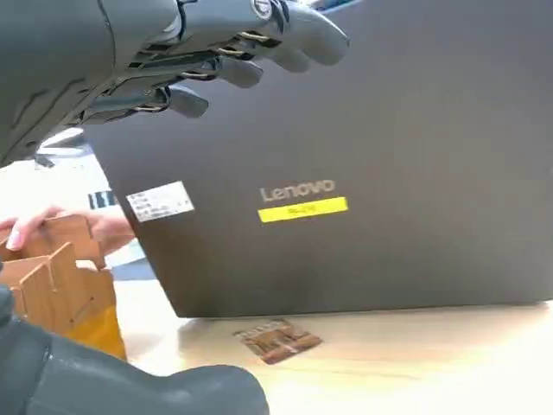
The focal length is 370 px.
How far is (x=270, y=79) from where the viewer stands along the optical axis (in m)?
0.271

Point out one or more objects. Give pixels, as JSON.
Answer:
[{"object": "card", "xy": [277, 339]}]

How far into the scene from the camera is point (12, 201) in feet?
1.845

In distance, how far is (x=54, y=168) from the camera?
62.6 cm

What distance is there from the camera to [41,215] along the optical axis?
0.314 m
